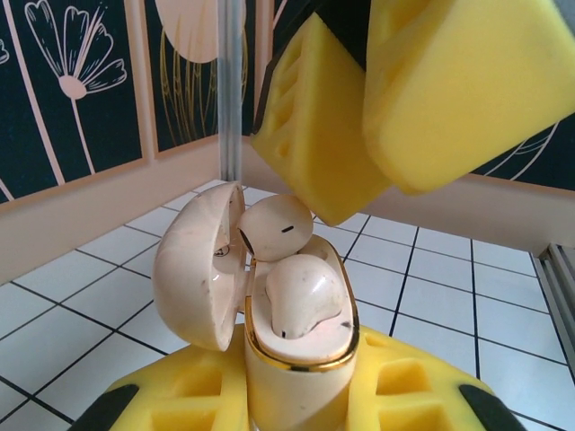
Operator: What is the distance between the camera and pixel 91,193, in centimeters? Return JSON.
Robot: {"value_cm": 58}
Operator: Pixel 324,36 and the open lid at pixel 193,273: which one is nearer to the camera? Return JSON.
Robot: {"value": "open lid at pixel 193,273"}
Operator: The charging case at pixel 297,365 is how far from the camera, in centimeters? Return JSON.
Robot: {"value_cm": 6}
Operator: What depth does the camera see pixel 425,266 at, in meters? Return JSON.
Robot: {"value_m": 0.59}
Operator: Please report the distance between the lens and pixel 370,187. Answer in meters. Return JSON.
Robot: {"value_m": 0.08}
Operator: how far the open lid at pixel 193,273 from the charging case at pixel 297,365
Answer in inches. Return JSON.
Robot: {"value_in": 1}
